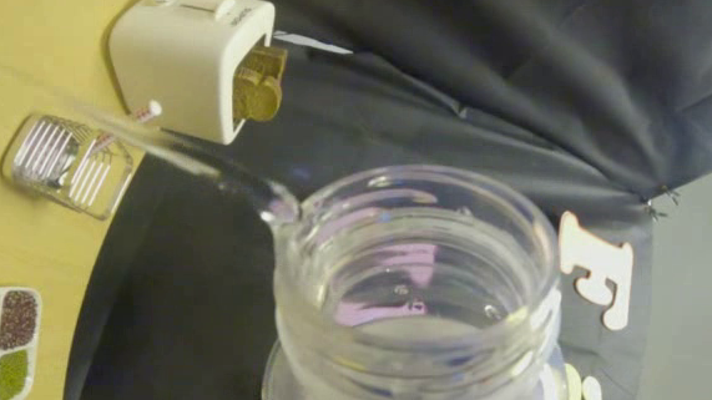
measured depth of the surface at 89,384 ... 20.8 inches
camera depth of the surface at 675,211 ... 45.0 inches
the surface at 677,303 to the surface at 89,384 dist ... 63.3 inches
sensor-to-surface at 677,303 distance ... 39.5 inches
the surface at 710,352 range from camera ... 32.7 inches
